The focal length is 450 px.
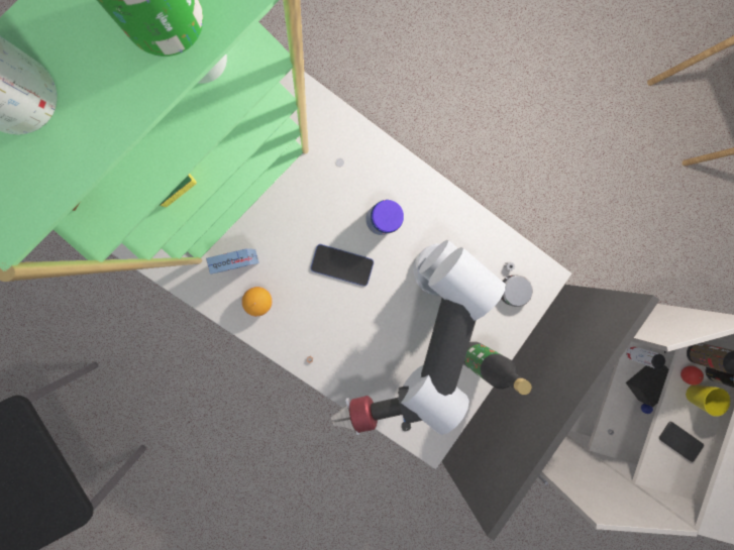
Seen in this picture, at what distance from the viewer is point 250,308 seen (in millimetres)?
1098

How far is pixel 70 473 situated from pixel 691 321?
6.211 ft

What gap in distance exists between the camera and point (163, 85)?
1.424 ft

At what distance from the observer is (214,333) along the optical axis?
178.7 cm

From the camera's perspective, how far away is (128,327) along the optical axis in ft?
5.73

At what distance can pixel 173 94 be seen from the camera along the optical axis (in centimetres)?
43.6

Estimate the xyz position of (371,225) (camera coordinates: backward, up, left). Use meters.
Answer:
(-1.116, 0.123, -0.010)

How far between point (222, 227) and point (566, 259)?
1467 millimetres

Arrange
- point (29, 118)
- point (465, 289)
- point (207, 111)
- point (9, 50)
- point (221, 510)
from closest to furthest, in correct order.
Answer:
point (9, 50), point (29, 118), point (207, 111), point (465, 289), point (221, 510)

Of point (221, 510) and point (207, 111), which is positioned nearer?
point (207, 111)

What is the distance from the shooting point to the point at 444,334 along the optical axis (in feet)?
3.08

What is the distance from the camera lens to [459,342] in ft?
3.08

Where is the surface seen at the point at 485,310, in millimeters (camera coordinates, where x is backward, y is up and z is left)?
(-905, -71, -237)

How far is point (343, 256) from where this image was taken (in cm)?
117.7

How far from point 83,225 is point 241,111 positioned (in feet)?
0.86

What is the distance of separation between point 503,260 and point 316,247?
0.51 metres

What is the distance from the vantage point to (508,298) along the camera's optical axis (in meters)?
1.21

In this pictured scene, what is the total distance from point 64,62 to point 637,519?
1589mm

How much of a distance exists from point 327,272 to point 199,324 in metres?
0.85

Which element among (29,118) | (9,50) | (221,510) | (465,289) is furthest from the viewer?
(221,510)

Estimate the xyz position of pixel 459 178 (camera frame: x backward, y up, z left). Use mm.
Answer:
(-1872, 403, -386)

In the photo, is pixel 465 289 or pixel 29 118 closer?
pixel 29 118
